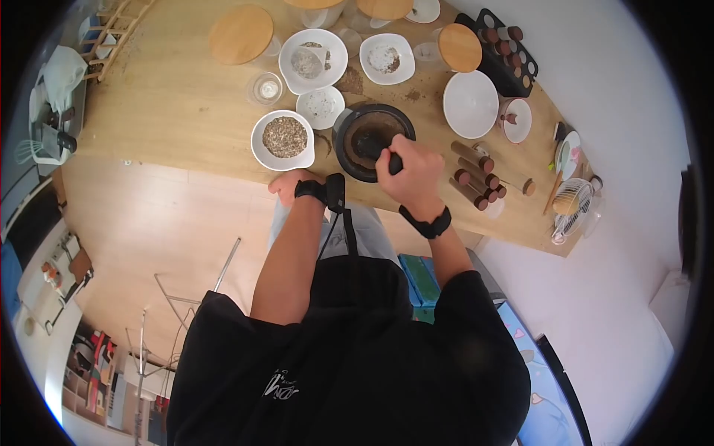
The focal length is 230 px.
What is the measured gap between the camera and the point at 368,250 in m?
0.549

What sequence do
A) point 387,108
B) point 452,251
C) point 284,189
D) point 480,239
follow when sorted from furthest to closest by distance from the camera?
point 480,239, point 284,189, point 452,251, point 387,108

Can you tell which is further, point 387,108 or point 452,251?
point 452,251

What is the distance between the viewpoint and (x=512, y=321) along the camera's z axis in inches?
50.06

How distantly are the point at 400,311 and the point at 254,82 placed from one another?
54.2cm

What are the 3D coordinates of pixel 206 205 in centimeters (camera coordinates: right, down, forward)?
(-88.7, -10.8, 123.8)

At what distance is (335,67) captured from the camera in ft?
1.104

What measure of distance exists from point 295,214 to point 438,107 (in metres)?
0.368

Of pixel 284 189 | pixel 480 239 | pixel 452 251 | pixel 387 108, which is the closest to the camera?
pixel 387 108

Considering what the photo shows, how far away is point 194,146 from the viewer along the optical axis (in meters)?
0.378

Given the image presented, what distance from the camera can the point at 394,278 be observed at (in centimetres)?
50.8

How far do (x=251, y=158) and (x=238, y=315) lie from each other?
0.324m

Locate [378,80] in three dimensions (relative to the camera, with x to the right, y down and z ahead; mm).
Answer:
(58, -268, 366)

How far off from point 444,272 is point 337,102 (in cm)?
36.2

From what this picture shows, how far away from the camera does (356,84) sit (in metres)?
0.373

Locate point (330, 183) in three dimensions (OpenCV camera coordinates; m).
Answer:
(-0.031, -0.071, 0.413)

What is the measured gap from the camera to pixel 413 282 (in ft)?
5.019

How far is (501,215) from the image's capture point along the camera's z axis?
66.5 centimetres

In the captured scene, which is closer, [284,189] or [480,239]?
[284,189]

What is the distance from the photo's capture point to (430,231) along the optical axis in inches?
13.40

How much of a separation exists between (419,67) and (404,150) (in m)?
0.236

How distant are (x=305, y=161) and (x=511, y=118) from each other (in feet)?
1.666
